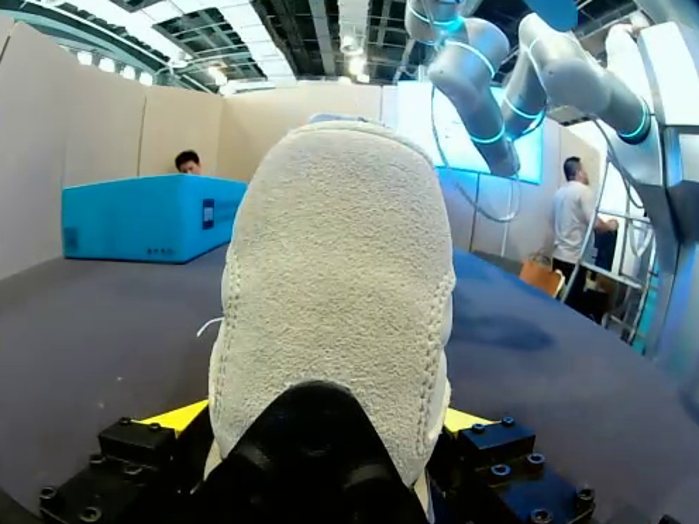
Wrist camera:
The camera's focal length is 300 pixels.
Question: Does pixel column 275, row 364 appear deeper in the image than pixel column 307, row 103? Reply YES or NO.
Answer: NO.

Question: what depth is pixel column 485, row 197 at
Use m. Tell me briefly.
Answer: The depth is 2.07 metres.

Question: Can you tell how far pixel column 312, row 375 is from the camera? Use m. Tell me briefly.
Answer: Around 0.06 metres.

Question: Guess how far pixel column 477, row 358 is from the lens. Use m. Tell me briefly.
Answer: Roughly 0.22 metres from the viewpoint.

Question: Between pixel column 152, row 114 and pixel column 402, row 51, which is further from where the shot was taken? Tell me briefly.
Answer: Pixel column 402, row 51 is deeper.

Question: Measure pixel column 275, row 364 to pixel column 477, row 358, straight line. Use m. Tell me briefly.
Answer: About 0.21 metres.

